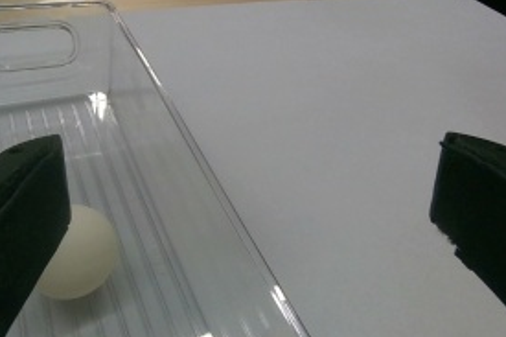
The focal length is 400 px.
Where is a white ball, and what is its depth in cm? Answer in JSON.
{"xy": [87, 258], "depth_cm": 17.1}
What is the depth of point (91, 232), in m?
0.172
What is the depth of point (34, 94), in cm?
27.7
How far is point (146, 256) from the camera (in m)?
0.211
